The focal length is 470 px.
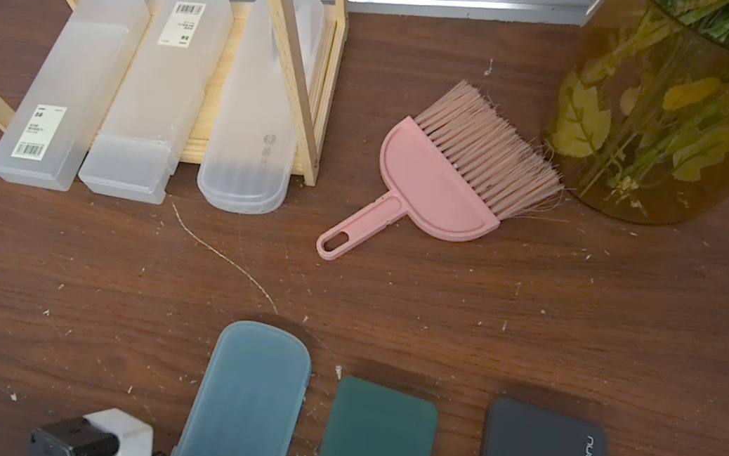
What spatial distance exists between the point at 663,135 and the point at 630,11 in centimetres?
7.6

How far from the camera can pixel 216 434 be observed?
0.323 meters

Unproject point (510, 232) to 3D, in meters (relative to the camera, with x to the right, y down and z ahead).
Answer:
(0.115, 0.004, 0.414)

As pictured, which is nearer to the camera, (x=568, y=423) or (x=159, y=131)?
(x=568, y=423)

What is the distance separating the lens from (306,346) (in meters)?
0.368

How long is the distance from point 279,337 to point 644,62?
285 millimetres

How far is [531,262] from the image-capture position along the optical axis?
40.3 centimetres

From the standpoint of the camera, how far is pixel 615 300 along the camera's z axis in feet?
1.282

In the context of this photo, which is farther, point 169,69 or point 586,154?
point 169,69

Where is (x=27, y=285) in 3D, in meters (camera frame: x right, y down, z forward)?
(-0.309, 0.049, 0.387)

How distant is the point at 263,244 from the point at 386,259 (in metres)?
0.106

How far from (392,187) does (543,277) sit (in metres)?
0.134

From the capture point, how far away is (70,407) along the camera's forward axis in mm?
342

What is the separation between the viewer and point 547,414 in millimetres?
329

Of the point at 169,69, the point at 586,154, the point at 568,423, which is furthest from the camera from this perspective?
the point at 169,69

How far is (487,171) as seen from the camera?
1.414ft

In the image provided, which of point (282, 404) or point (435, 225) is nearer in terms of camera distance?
point (282, 404)

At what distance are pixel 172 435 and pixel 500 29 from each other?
46.8 cm

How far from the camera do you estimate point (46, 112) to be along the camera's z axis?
16.23 inches

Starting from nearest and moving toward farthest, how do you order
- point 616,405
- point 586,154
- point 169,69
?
point 616,405, point 586,154, point 169,69

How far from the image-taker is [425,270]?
0.398 metres

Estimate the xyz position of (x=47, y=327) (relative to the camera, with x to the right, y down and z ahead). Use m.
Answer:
(-0.277, 0.081, 0.370)

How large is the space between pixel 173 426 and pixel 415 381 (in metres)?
0.187
